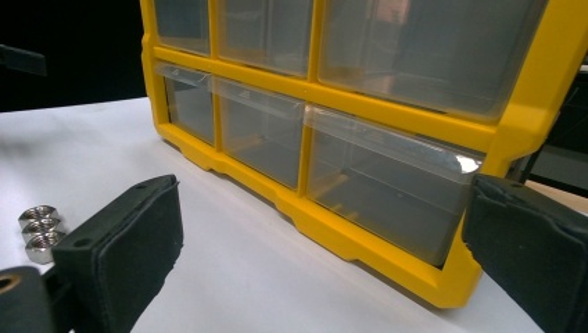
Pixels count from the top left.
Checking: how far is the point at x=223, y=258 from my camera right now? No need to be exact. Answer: Approximately 22 cm.
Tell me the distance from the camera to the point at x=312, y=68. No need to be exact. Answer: Approximately 21 cm.
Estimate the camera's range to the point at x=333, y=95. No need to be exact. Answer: Approximately 20 cm.
